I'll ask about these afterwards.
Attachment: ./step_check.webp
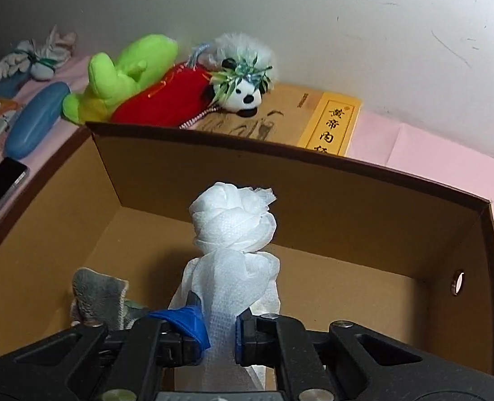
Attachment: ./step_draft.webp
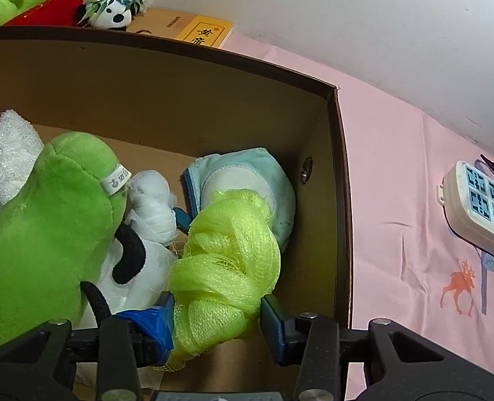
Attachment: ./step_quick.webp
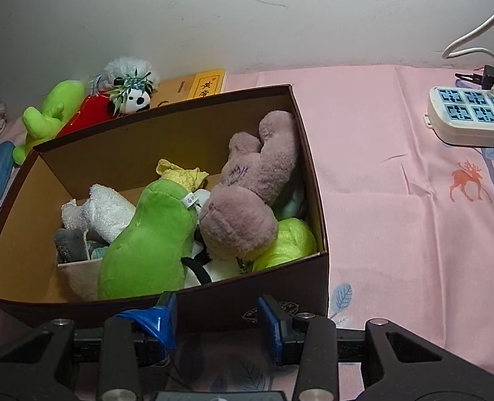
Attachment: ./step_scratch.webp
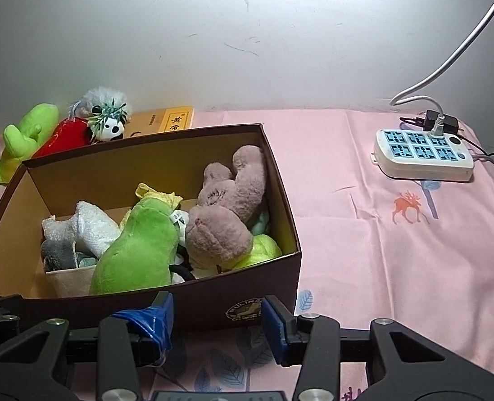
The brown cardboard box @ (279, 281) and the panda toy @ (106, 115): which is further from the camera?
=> The panda toy.
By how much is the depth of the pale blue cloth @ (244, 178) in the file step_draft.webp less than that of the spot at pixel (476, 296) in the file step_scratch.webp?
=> 6.7 cm.
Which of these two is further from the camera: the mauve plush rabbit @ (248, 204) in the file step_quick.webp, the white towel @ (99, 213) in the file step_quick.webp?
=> The white towel.
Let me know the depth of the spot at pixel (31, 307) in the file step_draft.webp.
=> About 13.3 cm.
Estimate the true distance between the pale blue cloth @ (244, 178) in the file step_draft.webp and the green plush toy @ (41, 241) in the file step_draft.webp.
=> About 16.2 cm.
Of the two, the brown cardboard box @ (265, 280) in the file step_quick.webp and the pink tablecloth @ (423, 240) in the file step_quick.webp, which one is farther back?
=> The pink tablecloth.
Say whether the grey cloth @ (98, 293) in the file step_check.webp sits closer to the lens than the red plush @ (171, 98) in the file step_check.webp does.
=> Yes.
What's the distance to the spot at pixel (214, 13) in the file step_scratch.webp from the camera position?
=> About 52.9 cm.
